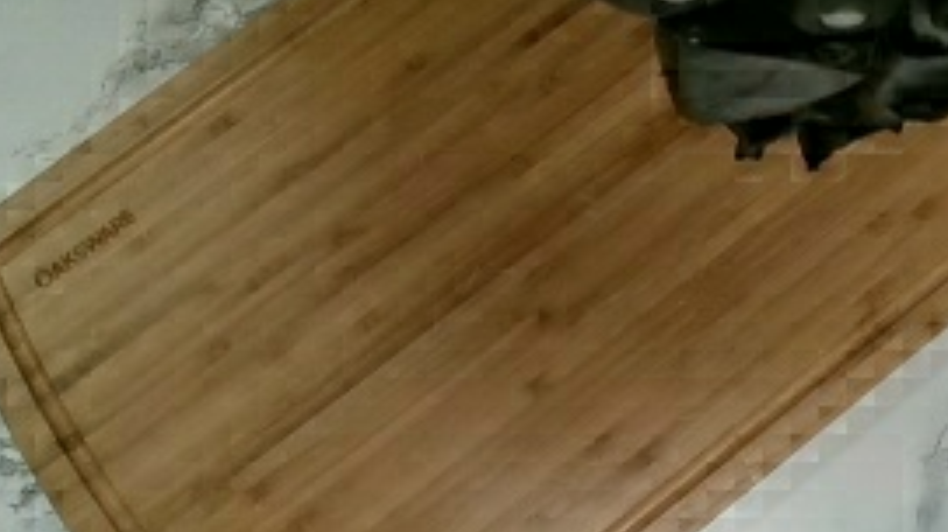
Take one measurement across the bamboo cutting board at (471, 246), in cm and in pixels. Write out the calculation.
Physical span ≈ 29.4 cm
Endpoints: (272, 5), (701, 523)
Apparent span = √((701 − 272)² + (523 − 5)²) = 673 px
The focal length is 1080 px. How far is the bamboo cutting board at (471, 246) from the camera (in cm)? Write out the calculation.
Depth = focal length × physical span / apparent span = 1080 × 29.4 / 673 = 47.2 cm
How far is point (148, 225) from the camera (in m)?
0.464
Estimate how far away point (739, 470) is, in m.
0.445
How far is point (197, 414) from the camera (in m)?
0.449
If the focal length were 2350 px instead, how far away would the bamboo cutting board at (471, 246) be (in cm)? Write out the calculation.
Depth = focal length × physical span / apparent span = 2350 × 29.4 / 673 = 102.7 cm
